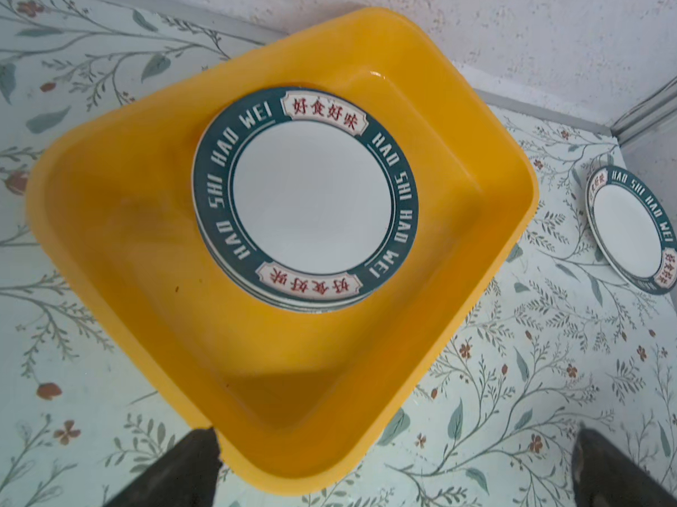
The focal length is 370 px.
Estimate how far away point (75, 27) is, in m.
0.312
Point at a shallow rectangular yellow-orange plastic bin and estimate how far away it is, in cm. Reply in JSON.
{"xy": [300, 384], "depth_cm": 28.6}
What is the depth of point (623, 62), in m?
0.540
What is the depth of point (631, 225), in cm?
54.5
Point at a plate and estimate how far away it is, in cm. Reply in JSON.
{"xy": [632, 228], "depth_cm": 54.2}
